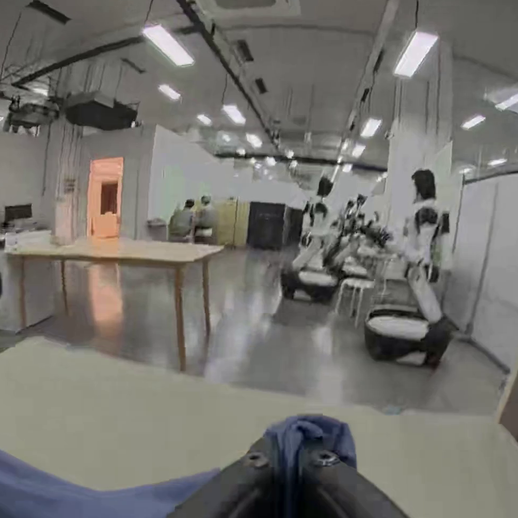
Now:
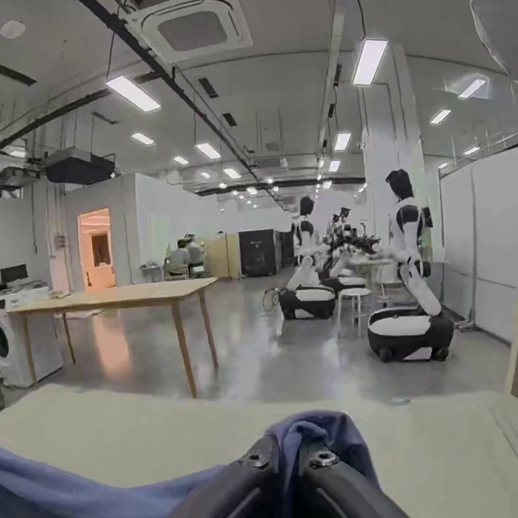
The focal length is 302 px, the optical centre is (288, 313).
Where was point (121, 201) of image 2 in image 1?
[137, 152]
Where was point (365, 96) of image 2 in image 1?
[402, 87]
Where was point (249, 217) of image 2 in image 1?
[263, 188]
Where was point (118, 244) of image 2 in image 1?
[127, 195]
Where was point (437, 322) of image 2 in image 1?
[434, 329]
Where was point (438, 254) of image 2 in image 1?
[446, 260]
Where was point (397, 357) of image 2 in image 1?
[390, 357]
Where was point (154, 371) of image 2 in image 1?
[144, 331]
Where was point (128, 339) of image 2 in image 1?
[123, 294]
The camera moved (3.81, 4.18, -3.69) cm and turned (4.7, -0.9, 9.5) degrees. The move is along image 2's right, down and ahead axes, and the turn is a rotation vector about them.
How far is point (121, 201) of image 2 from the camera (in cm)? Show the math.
Match in image 1: (137, 152)
Lens distortion: too large to triangulate
Estimated depth ≈ 617.9 cm
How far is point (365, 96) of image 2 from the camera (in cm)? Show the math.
Match in image 1: (402, 87)
Lens distortion: too large to triangulate
Estimated depth ≈ 479.2 cm
